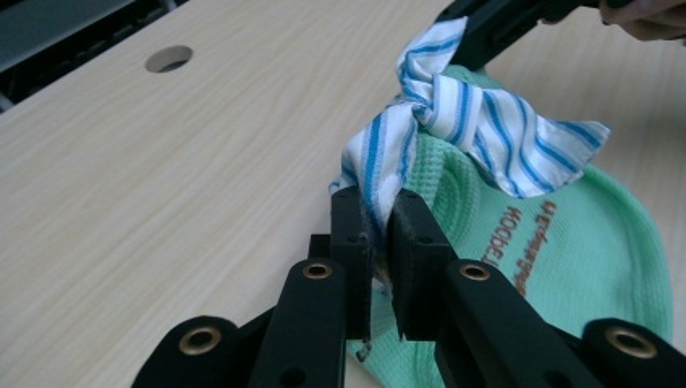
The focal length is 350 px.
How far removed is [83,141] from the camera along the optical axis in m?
0.295

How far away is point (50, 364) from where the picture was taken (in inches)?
7.35

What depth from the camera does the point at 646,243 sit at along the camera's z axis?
186mm

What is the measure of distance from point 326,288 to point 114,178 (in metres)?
0.263

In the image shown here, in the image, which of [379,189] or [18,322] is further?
[18,322]

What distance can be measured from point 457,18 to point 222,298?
189mm

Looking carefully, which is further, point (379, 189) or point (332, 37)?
point (332, 37)

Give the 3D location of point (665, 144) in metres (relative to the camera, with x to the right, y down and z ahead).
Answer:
(0.217, -0.033, 0.234)

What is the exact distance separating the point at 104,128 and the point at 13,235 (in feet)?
0.350

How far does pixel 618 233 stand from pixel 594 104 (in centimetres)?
12.0

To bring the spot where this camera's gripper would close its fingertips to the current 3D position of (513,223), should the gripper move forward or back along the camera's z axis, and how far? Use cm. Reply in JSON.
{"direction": "forward", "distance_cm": 7.9}

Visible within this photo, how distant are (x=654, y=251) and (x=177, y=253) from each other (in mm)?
271

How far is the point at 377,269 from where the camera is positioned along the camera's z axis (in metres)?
0.100

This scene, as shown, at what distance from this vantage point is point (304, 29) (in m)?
0.368

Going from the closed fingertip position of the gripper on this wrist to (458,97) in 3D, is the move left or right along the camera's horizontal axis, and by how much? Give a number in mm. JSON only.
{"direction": "right", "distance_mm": 27}

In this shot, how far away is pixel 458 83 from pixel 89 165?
0.949ft

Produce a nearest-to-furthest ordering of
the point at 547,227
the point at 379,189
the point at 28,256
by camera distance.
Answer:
the point at 379,189 → the point at 547,227 → the point at 28,256

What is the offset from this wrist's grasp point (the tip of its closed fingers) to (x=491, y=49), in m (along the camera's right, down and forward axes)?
(0.059, -0.075, 0.049)

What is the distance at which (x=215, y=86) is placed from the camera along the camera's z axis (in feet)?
1.059

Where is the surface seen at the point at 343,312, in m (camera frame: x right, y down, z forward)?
(0.000, 0.021, 0.062)

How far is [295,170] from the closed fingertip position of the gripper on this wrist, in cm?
14.8

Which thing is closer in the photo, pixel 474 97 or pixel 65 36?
pixel 474 97

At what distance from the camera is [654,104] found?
25.7 cm

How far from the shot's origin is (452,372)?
0.065 meters

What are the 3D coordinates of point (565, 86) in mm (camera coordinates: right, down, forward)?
(178, -87, 280)

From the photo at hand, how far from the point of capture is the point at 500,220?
192mm

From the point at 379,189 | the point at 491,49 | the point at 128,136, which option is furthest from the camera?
the point at 128,136
